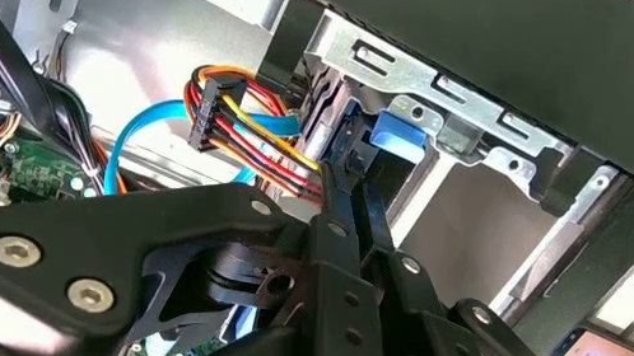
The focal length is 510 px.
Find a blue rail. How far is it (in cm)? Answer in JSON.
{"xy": [396, 136], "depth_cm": 14.9}
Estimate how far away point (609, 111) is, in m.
0.135
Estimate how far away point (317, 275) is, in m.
0.096
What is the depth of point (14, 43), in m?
0.176
